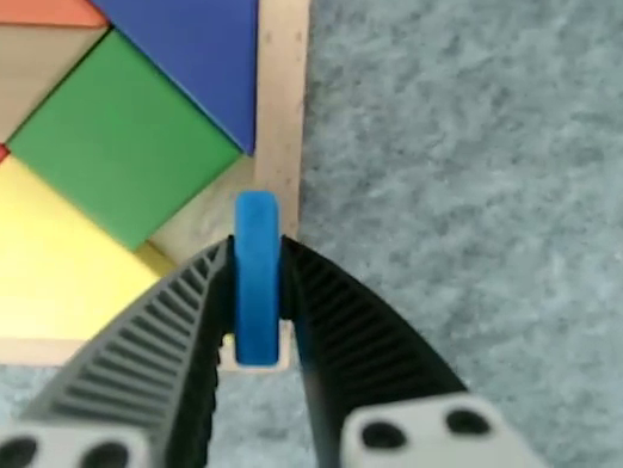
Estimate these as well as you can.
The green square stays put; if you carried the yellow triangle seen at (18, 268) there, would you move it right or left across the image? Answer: Right
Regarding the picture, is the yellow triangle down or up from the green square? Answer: Down
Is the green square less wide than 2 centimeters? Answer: No
